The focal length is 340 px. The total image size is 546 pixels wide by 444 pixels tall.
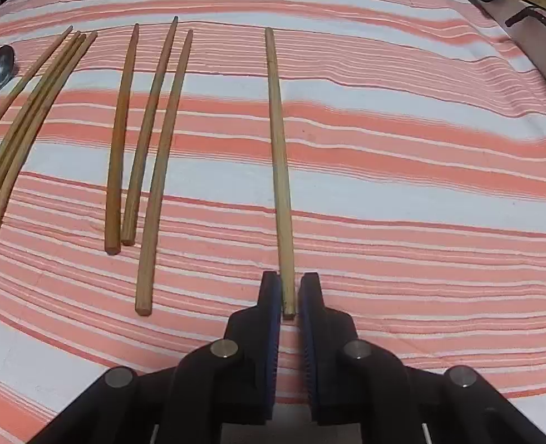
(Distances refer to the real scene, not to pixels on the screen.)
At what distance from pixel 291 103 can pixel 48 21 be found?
0.352 metres

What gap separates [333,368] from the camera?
77mm

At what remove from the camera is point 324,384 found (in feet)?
0.240

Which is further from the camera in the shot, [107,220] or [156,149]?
[156,149]

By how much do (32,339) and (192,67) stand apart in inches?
7.72

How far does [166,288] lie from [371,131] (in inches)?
5.33

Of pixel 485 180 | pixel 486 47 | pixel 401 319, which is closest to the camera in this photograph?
pixel 401 319

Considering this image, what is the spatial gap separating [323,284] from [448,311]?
53 mm

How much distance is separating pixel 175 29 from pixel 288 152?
0.597ft

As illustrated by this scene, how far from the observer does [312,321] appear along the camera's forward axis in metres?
0.096

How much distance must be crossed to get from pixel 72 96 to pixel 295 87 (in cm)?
15.9

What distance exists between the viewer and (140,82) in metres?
0.208

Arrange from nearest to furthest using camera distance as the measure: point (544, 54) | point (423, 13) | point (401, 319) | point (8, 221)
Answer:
point (401, 319) < point (8, 221) < point (544, 54) < point (423, 13)

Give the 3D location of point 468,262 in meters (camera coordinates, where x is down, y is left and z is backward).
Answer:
(0.020, -0.087, -0.134)

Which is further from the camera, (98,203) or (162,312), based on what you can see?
(98,203)

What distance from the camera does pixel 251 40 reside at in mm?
243

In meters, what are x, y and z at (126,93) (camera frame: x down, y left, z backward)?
(-0.082, 0.098, -0.199)

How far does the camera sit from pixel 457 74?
0.224 m

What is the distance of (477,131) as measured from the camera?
18.6cm

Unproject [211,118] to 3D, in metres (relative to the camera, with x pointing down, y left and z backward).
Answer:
(-0.058, 0.035, -0.187)

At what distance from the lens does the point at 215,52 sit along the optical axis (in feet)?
0.756

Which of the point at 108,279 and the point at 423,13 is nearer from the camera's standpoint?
the point at 108,279

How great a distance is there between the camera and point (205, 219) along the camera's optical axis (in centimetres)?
14.8
